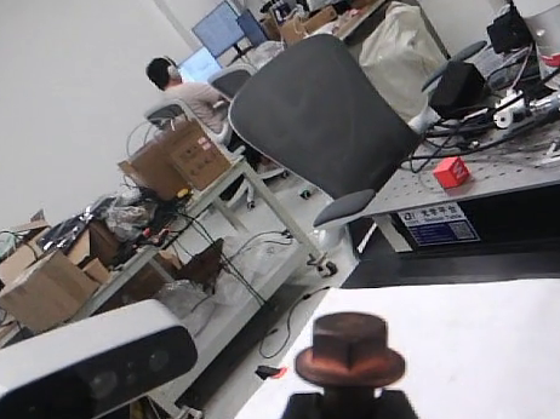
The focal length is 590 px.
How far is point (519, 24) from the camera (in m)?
0.958
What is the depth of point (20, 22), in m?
3.517
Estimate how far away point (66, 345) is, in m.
0.246
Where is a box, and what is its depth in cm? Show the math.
Location: (50, 290)
Edge pixels: (20, 323), (72, 263)
Span in the image = sqrt((72 - 20)^2 + (323 - 263)^2) = 79 px
Physical span: about 28.9 cm
Depth = focal length * physical span / span in the image = 590 * 28.9 / 79 = 215.8 cm
